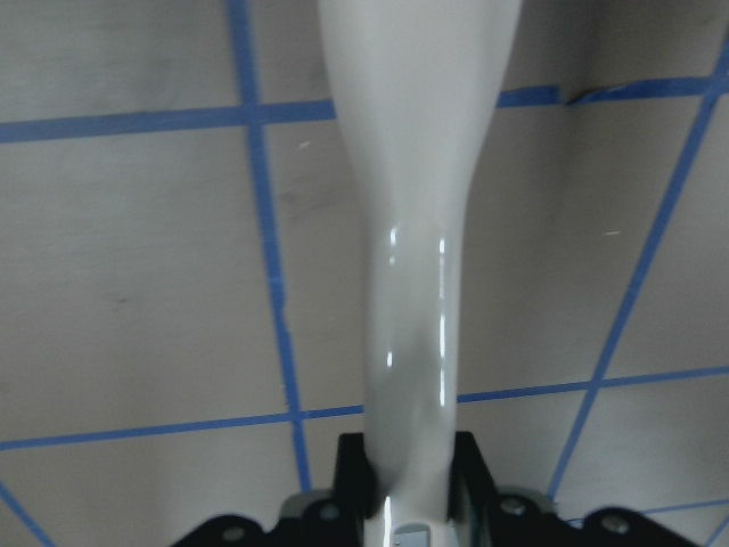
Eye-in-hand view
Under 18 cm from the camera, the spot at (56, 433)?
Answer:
no
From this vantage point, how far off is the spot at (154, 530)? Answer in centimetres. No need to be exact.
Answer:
49 cm
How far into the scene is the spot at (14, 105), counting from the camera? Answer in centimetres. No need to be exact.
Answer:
24 cm
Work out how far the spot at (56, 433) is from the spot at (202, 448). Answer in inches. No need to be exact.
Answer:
4 in
